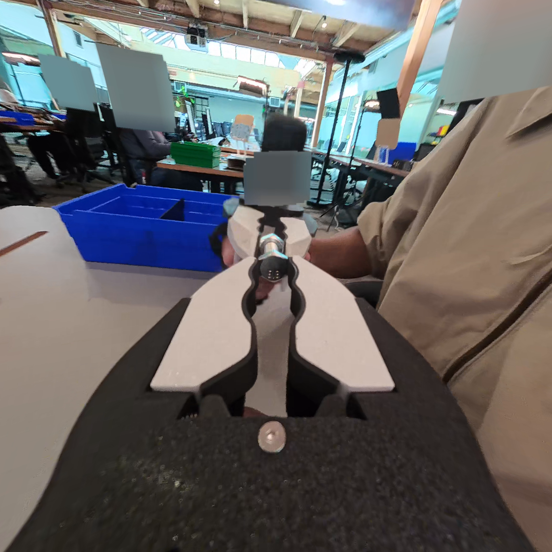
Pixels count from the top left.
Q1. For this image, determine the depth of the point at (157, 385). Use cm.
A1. 6.3 cm

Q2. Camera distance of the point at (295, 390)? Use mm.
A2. 260 mm

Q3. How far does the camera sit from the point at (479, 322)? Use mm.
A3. 237 mm

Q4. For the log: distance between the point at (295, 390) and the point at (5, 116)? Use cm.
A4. 375.1 cm

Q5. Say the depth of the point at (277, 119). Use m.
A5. 0.217 m

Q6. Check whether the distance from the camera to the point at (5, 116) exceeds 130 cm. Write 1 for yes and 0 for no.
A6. 1

